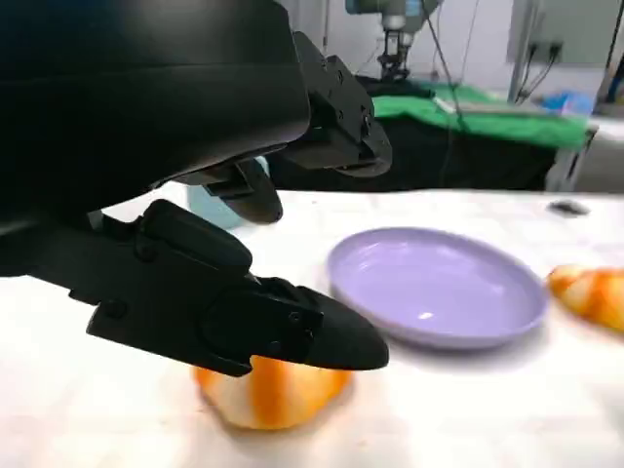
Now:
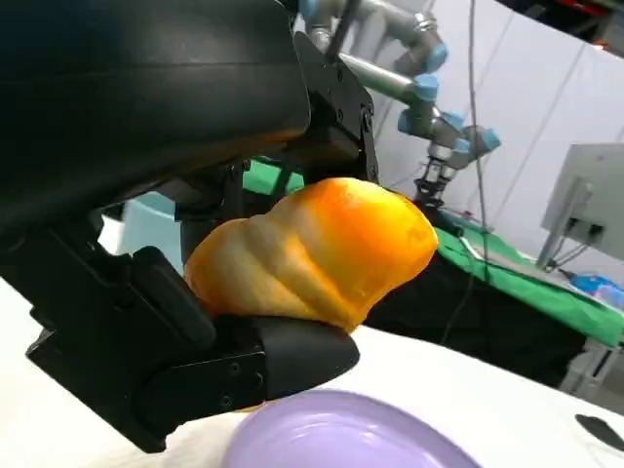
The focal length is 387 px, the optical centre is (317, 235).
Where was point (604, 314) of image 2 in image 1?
[568, 125]
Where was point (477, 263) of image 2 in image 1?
[452, 117]
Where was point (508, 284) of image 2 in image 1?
[482, 126]
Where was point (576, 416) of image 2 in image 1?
[548, 206]
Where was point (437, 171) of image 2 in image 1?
[395, 42]
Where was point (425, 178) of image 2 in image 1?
[386, 53]
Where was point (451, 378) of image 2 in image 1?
[451, 208]
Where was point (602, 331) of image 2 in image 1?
[568, 140]
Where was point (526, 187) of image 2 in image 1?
[485, 27]
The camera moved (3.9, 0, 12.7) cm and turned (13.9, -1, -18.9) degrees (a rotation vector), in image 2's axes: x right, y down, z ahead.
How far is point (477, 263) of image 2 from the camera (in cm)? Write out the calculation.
Same point in image 1: (452, 117)
Lens distortion: small
With the camera's turn undone = (452, 117) rotated by (-13.9, 1, 18.9) degrees = (471, 262)
Shift in x = 471 - 477 = -6 px, too small to triangulate
Estimated depth ≈ 81.3 cm
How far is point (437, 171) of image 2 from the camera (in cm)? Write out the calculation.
Same point in image 1: (395, 42)
Lens distortion: small
With the camera's turn undone = (395, 42) rotated by (-13.9, 1, 18.9) degrees = (435, 179)
Shift in y = 179 - 171 = 8 px, too small to triangulate
Estimated depth ≈ 123.0 cm
